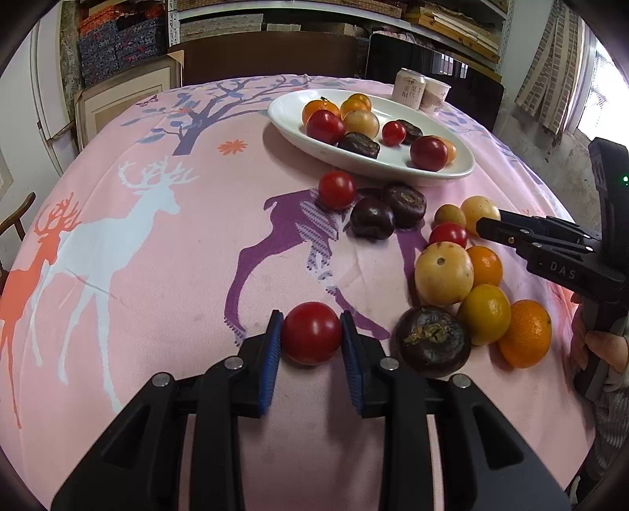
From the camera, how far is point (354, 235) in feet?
0.574

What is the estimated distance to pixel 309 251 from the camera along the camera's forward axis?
0.162m

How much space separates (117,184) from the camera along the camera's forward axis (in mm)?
182

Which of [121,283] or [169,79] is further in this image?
[169,79]

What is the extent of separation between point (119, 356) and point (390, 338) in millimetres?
160

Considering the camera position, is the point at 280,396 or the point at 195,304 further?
the point at 195,304

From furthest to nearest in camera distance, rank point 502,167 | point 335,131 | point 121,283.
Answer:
1. point 502,167
2. point 335,131
3. point 121,283

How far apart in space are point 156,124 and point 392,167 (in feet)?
1.183

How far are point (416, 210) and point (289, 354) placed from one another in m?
0.142

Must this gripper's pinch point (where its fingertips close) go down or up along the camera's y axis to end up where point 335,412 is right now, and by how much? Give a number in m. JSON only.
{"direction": "down", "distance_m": 0.041}

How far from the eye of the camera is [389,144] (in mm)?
257

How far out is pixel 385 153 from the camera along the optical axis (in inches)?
9.69

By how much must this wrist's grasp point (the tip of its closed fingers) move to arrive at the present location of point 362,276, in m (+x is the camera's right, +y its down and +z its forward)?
(0.034, -0.023, 0.023)

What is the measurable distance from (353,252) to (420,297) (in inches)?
2.18

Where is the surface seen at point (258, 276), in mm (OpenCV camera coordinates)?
(-32, 11, 146)

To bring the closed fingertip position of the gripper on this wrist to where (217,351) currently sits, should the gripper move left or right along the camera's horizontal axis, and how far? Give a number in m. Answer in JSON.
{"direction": "left", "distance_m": 0.049}

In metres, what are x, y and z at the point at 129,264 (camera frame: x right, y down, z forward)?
(-0.127, 0.004, 0.136)

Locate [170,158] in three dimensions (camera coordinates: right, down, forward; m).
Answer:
(-0.157, -0.114, 0.222)

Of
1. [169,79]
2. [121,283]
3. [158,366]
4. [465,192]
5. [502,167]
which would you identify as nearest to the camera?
[158,366]

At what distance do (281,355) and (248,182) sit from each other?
5.91 inches

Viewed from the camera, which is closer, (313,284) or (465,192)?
(313,284)

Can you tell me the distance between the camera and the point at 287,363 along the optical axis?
0.381 feet

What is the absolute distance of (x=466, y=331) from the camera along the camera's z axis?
0.364ft

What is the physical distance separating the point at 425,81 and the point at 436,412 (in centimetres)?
57.5

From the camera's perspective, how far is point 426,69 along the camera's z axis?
70.62 inches

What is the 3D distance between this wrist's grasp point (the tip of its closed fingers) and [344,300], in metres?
0.026

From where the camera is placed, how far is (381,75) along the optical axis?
6.978 ft
